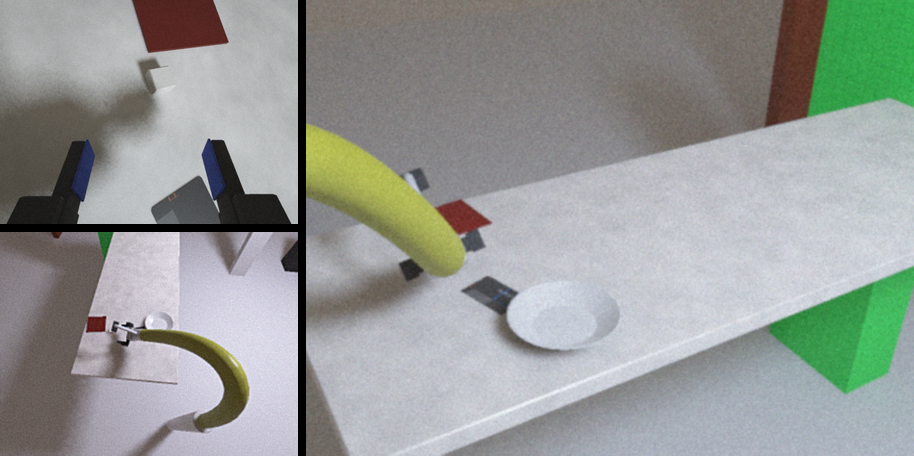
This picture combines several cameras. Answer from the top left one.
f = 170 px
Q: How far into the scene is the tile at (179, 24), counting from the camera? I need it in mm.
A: 183 millimetres
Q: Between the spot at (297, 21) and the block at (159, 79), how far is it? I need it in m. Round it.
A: 0.25 metres
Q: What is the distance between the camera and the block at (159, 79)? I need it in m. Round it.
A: 0.15 metres
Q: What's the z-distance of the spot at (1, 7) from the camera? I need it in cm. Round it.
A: 14 centimetres
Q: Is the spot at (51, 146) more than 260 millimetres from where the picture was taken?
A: nope
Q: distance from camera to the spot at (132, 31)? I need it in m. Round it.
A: 0.17 metres
